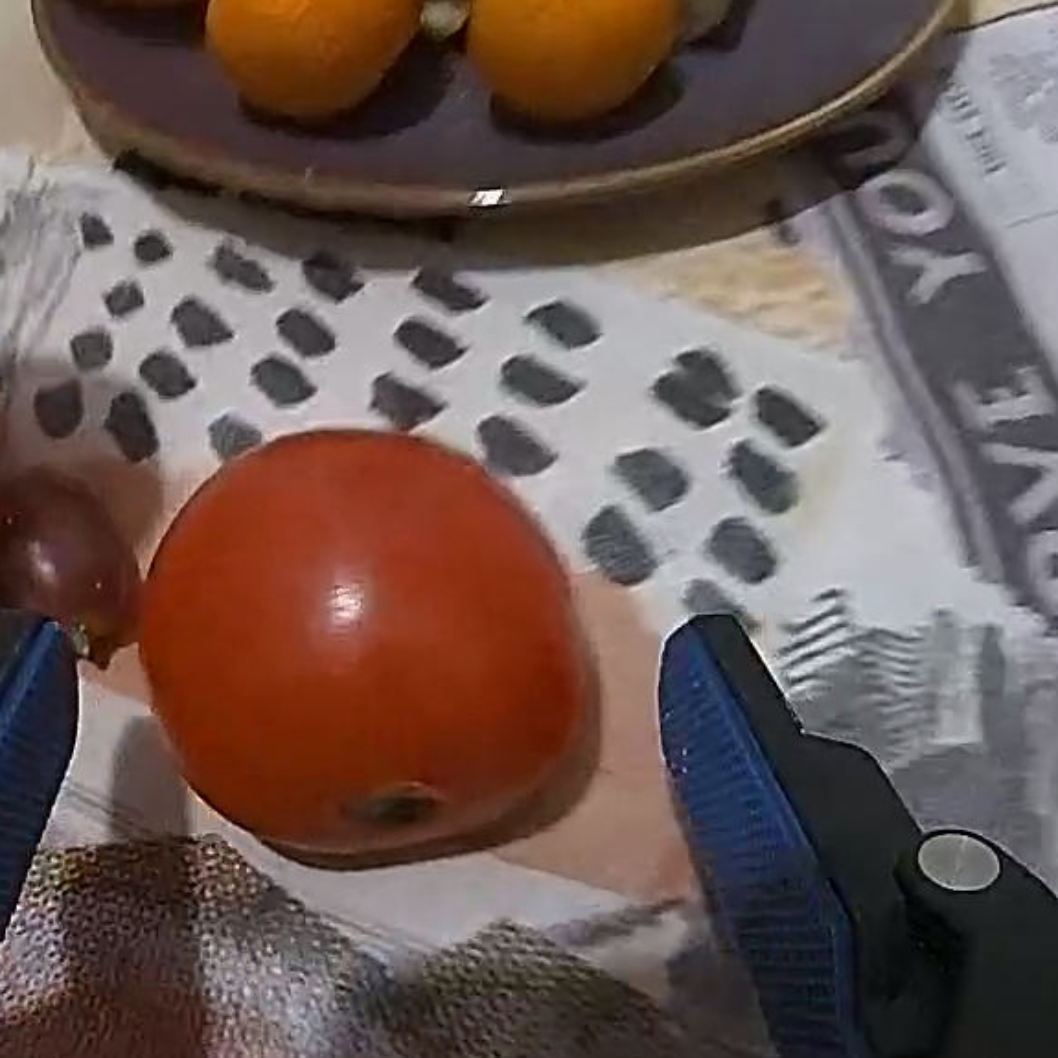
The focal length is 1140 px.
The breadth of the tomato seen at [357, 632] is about 0.046 m.
